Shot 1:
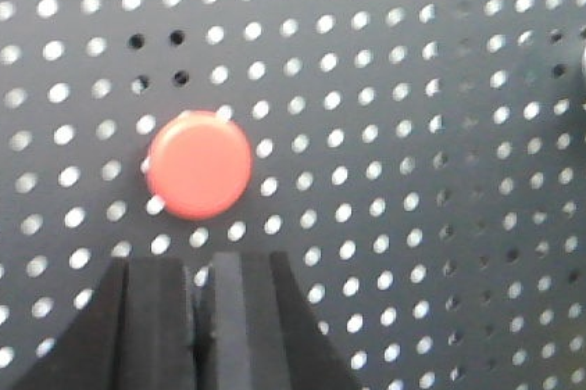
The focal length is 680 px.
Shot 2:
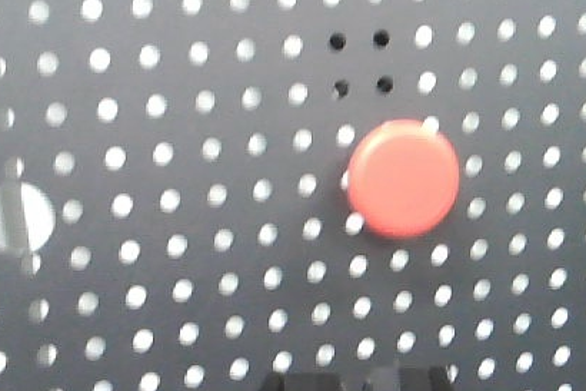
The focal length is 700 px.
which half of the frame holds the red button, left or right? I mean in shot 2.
Right.
